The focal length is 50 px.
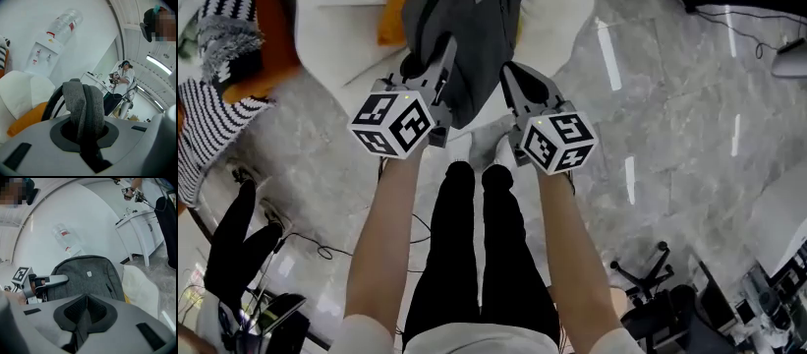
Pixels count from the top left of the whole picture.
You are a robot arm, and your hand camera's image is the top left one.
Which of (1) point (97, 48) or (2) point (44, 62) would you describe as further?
(1) point (97, 48)

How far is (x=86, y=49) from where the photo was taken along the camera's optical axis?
881mm

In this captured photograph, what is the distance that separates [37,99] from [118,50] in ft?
9.726

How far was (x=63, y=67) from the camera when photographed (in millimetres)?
808

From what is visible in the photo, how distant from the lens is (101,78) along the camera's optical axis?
2.209 meters

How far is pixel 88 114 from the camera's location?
6.7cm

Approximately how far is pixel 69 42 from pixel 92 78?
0.772 m

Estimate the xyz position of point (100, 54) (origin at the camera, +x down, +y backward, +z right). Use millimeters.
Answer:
(-864, -1219, 343)

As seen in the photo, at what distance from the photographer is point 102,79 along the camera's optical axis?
7.615ft

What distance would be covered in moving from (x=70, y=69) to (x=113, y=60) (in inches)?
83.06

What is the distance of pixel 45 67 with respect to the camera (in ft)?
1.328

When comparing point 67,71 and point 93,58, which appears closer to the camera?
point 67,71

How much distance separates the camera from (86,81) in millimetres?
1134

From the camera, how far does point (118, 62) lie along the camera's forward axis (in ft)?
8.415

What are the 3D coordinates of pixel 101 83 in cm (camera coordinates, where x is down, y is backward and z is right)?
(-8.0, -95.9, 24.7)

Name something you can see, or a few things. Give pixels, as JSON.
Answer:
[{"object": "water dispenser", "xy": [45, 51]}]

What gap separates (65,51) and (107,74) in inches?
87.16
